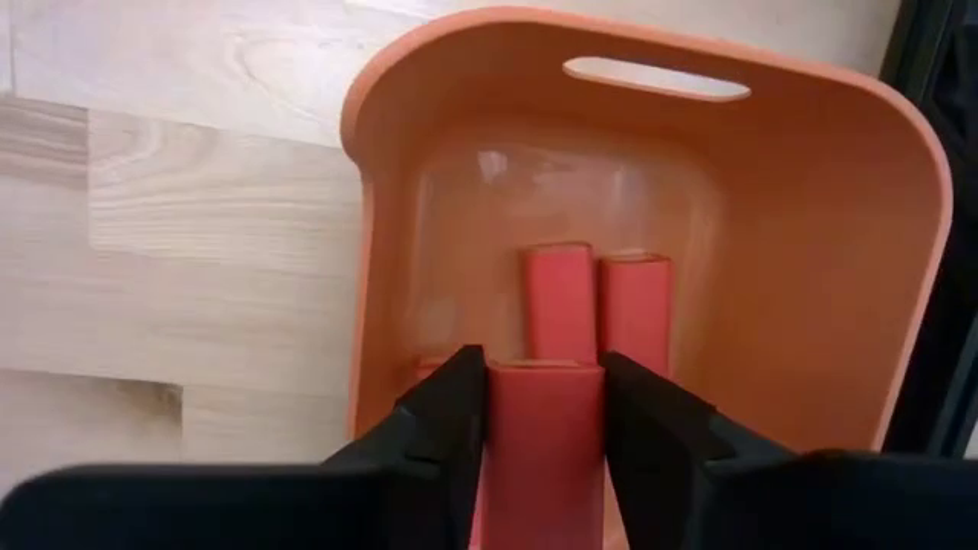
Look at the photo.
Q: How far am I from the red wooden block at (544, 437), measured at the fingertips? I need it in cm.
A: Distance is 2.1 cm.
